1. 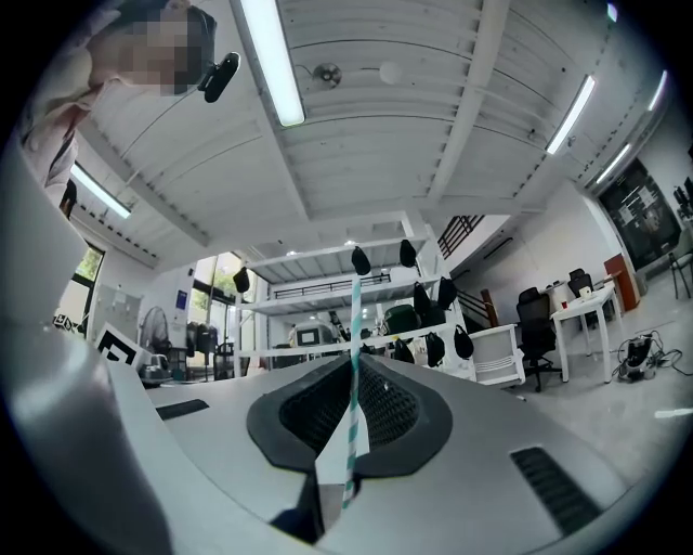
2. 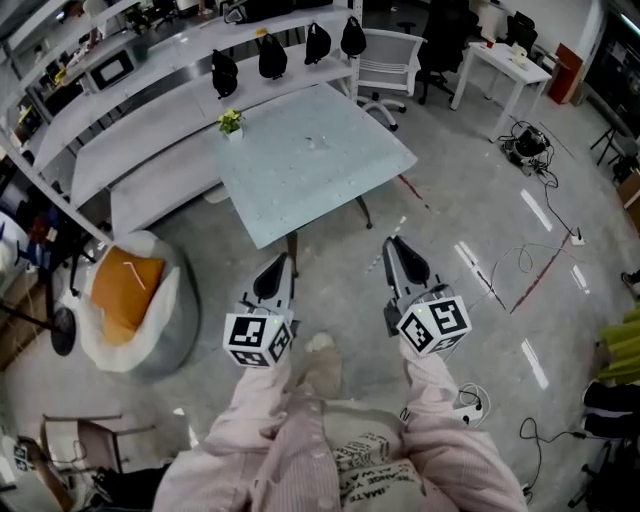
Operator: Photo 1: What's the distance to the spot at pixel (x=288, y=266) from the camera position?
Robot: Roughly 5.4 feet
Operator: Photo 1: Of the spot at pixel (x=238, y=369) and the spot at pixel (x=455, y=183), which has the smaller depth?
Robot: The spot at pixel (x=238, y=369)
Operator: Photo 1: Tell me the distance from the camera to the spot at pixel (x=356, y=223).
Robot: Roughly 7.8 feet
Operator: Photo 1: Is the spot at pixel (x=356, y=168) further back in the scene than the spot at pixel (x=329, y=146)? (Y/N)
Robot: Y
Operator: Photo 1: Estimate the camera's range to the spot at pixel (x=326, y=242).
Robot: Roughly 14.8 feet
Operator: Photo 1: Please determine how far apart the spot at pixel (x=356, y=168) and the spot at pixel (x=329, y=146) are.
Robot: Roughly 1.4 feet
